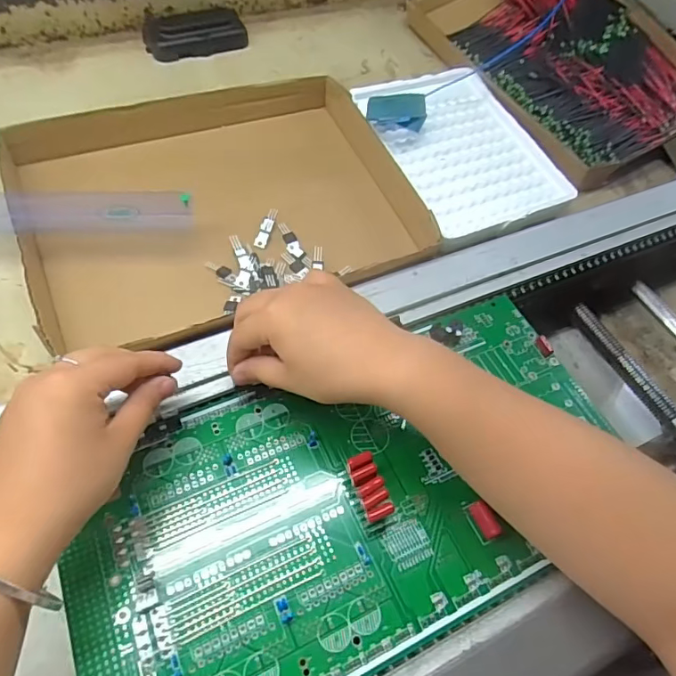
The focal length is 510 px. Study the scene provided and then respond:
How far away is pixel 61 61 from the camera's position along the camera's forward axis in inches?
20.40

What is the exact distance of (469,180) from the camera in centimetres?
48.4

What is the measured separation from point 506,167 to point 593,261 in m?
0.128

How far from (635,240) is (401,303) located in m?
0.241

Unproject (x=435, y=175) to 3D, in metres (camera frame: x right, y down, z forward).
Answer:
(0.094, -0.157, 0.486)

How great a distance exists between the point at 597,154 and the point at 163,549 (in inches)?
20.50

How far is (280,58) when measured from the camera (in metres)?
0.560

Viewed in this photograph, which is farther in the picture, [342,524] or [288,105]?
[288,105]

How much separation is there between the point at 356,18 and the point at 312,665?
0.654 metres

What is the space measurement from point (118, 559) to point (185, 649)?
0.207 feet

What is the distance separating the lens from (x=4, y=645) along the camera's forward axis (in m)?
0.219

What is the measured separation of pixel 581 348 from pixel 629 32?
0.366 metres

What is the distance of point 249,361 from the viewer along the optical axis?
12.58 inches

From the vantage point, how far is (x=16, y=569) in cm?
21.9

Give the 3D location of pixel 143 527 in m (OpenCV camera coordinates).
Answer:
(-0.116, 0.113, 0.303)

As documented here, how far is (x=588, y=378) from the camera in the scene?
51.4cm

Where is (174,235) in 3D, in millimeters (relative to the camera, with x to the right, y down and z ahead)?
(-138, -86, 427)

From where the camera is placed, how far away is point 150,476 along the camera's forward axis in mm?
318

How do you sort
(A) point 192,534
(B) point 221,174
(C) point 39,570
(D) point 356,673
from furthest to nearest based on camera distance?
1. (B) point 221,174
2. (A) point 192,534
3. (D) point 356,673
4. (C) point 39,570

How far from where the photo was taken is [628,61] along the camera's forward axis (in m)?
0.552

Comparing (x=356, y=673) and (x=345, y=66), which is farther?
(x=345, y=66)

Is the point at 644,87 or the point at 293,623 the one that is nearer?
the point at 293,623

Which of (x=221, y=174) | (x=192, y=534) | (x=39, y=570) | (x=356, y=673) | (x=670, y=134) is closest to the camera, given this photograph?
(x=39, y=570)
